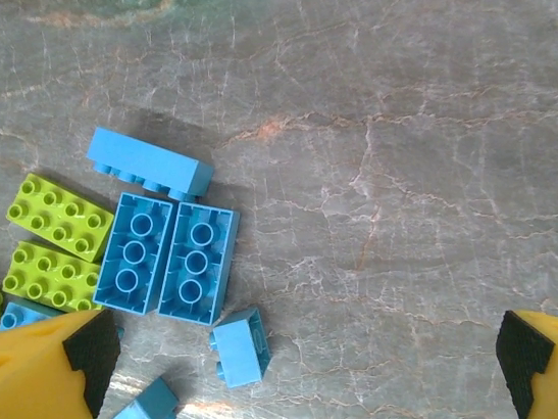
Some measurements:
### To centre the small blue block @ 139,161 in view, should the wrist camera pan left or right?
Left.

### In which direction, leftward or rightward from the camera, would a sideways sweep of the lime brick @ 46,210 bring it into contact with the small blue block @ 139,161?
Rightward.

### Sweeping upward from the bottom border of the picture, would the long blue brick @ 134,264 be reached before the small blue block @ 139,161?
Yes.

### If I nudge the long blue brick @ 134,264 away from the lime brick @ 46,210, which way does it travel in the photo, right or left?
Right.

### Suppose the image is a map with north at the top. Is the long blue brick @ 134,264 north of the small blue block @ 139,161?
No.

